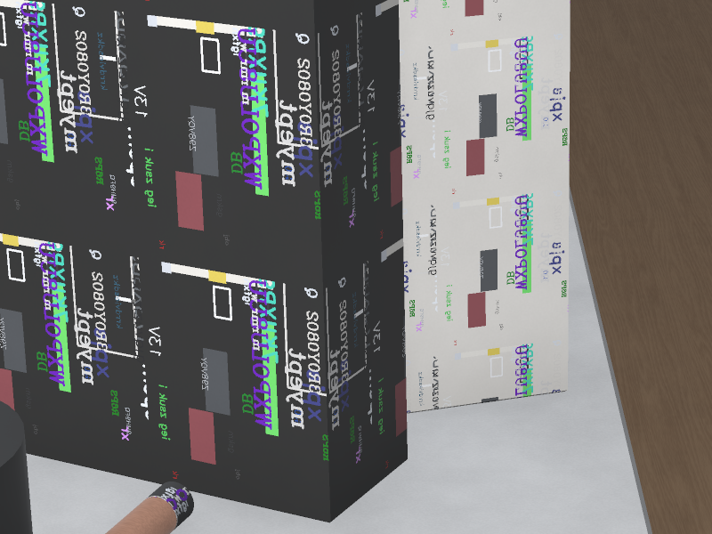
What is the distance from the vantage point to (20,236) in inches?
32.86

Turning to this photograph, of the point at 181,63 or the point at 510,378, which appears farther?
the point at 510,378

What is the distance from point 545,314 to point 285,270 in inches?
5.80

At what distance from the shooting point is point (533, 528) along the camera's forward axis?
801 millimetres

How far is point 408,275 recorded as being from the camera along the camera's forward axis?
0.87 metres

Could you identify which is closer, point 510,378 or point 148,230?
point 148,230

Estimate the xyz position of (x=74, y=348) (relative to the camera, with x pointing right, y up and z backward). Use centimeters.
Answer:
(-10.0, -2.9, -83.9)

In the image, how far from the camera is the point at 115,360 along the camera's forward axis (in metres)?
0.83

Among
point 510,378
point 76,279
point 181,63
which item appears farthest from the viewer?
point 510,378

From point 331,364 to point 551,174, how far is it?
0.441ft

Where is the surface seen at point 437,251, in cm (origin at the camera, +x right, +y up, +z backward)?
(3.0, 0.6, -87.3)

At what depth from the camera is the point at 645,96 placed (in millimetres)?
4485

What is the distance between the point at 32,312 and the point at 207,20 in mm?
141

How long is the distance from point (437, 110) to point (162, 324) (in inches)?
5.06

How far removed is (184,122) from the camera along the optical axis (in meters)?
0.78

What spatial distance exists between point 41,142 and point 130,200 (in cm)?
3.9

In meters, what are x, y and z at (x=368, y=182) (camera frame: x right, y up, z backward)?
(0.004, 0.029, -0.794)

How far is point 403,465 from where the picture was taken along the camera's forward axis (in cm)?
85.1

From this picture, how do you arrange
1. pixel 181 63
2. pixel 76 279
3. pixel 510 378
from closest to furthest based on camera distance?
pixel 181 63 → pixel 76 279 → pixel 510 378

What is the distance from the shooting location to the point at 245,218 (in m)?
0.78

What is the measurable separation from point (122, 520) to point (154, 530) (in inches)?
0.44

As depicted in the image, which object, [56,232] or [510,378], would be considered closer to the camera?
[56,232]

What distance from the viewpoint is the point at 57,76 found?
0.80 meters
